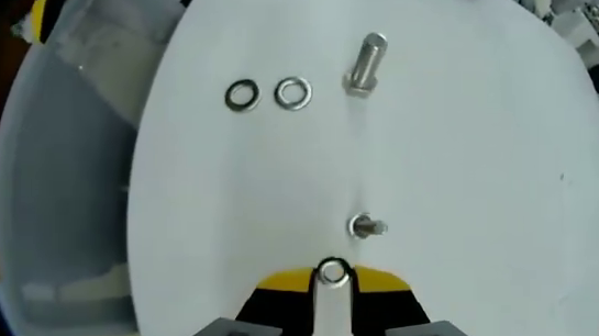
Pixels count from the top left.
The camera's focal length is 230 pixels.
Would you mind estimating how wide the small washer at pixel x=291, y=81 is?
Approximately 34 mm.
